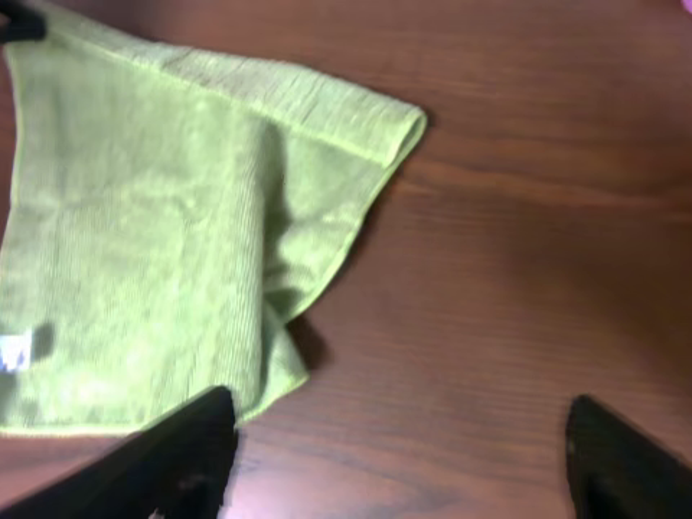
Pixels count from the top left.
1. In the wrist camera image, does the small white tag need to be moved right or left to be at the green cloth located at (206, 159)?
Right.
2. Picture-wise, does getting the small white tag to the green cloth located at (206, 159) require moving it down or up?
Up.
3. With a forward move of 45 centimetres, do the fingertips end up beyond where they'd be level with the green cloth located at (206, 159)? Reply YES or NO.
YES.
